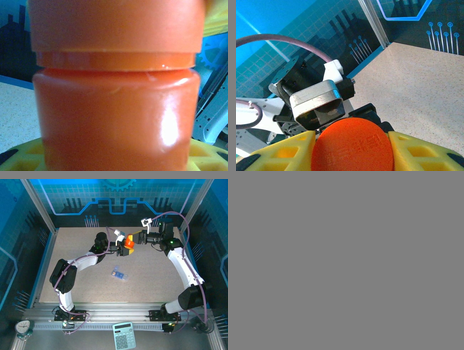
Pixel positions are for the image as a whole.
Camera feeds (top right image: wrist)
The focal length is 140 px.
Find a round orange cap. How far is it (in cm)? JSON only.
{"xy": [351, 144], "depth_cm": 7.7}
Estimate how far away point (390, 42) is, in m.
0.856
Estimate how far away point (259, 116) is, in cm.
24.9
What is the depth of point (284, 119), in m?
0.244
